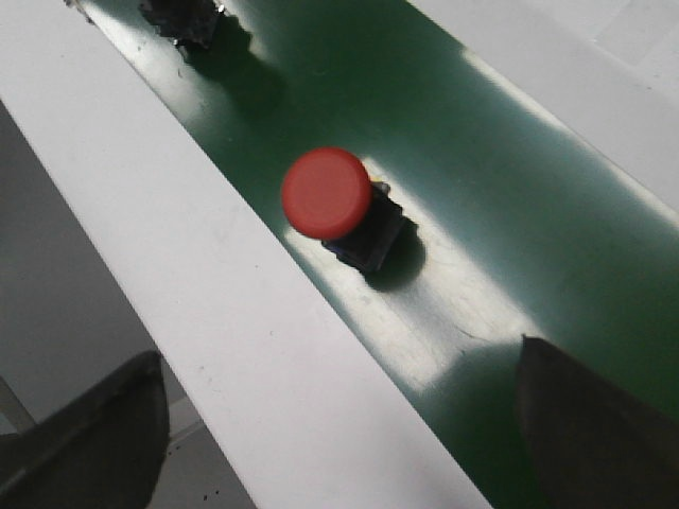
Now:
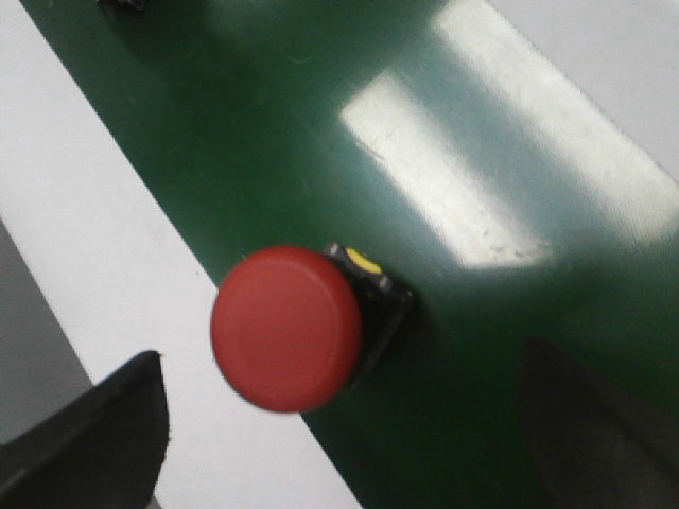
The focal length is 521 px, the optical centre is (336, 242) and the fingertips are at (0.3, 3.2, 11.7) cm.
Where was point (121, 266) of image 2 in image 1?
[193, 267]
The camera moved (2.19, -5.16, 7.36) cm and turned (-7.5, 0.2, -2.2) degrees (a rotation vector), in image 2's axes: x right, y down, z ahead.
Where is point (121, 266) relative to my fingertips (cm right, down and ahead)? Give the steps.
Match in image 1: (193, 267)
Lens distortion: small
Without the rotation = (193, 267) rotated by (7.5, -0.2, 2.2) degrees = (191, 193)
Parallax in y = 193 − 266 = -73 px
Pixels from centre = 193 − 242 = -49 px
Depth = (focal length × move down − pixels from centre × move ahead) / parallax = (521 × (-5.16) − (-49) × 7.36) / (-73) = (-2688.36 − (-360.64)) / (-73) = -2327.72 / (-73) = 31.9 cm
Right of the camera ≈ -13.0 cm
Down from the camera ≈ 1.5 cm
Offset = (right, down, depth) − fingertips = (-13.0, 1.5, 31.9) − (0.3, 3.2, 11.7) = (-13.3, -1.7, 20.2) cm
If I closed now, would that point be between the fingertips? no
